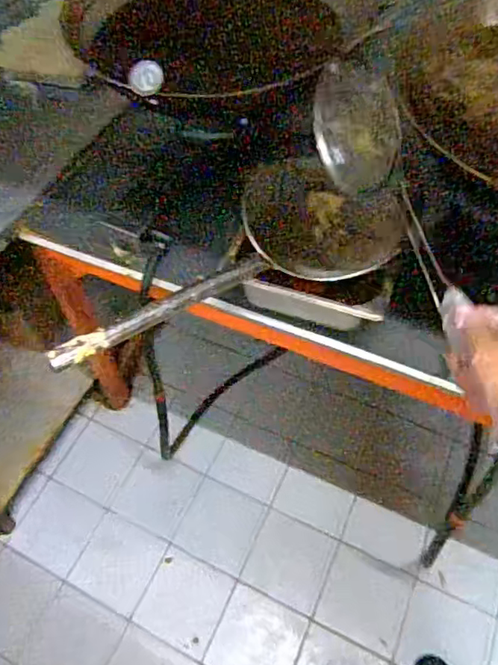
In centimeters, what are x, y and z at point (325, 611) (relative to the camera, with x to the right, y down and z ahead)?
(18.5, 67.7, 145.6)

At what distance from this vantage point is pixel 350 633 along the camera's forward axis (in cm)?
143.9

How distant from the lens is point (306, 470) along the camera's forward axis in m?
1.629

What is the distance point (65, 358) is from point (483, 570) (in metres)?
1.242

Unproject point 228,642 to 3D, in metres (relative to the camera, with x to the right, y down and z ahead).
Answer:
(-0.052, 0.739, 1.426)

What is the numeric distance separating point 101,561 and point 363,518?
2.249 ft

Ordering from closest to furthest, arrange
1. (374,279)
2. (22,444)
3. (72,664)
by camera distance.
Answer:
(374,279) → (72,664) → (22,444)

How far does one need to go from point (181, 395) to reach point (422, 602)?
2.704 ft

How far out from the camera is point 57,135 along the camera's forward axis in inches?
47.11

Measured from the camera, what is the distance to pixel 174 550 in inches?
60.23

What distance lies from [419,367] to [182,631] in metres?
0.932

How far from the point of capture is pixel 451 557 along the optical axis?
4.940ft

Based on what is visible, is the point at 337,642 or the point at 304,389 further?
the point at 304,389

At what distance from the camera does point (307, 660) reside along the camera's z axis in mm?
1406

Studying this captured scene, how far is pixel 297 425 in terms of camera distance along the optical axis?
163.5 centimetres

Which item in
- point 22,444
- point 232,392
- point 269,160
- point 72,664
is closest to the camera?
point 269,160

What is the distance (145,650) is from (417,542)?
714mm

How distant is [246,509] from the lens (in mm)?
1584

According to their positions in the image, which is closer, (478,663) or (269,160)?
(269,160)

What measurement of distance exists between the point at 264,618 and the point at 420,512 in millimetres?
492

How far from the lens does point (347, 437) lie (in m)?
1.590

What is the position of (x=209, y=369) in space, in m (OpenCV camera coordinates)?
(-0.118, 0.106, 1.692)

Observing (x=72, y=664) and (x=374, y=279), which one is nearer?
(x=374, y=279)
